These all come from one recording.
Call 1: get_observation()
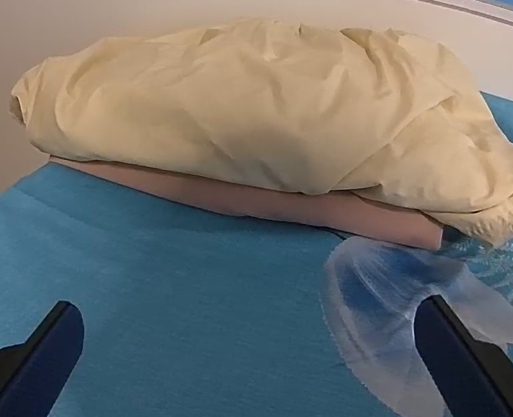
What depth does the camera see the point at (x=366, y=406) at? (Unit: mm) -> 178
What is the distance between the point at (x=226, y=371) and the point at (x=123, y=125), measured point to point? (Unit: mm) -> 195
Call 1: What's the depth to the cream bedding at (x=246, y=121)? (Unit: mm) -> 268
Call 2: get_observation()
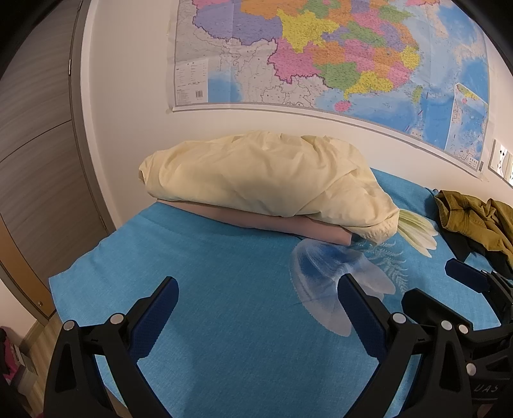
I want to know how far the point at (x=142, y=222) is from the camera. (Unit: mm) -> 273
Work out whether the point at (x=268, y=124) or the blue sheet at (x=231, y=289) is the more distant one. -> point at (x=268, y=124)
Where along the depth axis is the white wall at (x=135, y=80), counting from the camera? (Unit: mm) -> 500
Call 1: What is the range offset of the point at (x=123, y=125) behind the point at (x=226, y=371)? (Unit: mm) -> 102
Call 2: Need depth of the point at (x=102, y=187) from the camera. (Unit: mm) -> 896
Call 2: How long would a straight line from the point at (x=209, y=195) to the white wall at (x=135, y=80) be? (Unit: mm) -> 658
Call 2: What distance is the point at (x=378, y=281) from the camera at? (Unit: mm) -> 192
